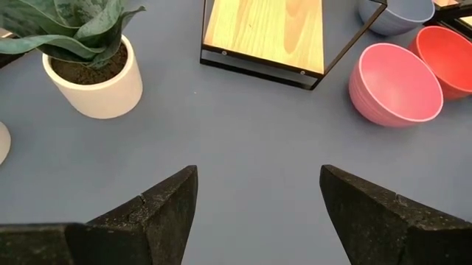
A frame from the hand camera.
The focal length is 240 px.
1. Please report the left/right offset of the potted plant at <71, 29> from the gripper. Answer in inches.
Left: 5.9 inches
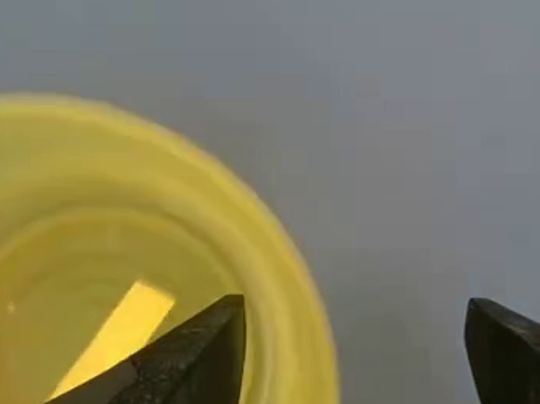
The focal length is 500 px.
2. Please report the left/right offset of the yellow bowl at <5, 205> from the gripper. Answer in inches.
Left: 3.6 inches
